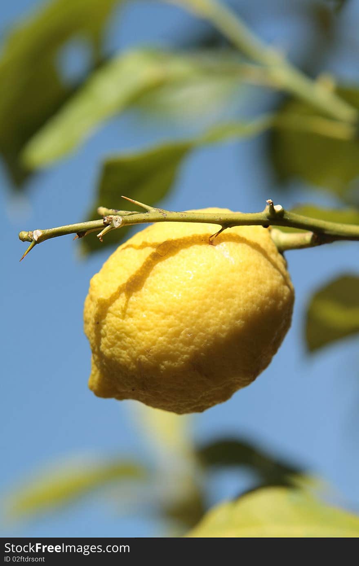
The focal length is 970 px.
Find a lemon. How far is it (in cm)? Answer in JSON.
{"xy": [187, 315], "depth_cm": 32.8}
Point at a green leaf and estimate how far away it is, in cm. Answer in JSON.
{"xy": [120, 95], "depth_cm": 45.0}
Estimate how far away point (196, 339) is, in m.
0.328
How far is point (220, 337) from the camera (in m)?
0.329
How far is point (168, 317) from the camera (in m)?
0.328
